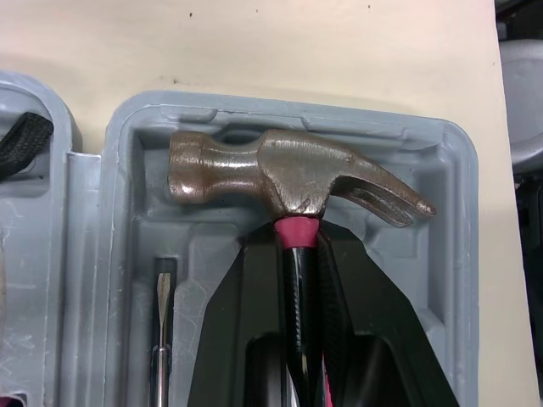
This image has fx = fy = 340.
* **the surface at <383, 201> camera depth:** 10 cm
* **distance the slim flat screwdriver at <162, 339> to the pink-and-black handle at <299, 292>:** 4 cm
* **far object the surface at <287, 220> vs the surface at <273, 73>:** The surface at <273, 73>
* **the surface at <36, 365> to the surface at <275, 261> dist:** 7 cm
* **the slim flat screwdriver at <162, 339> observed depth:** 9 cm
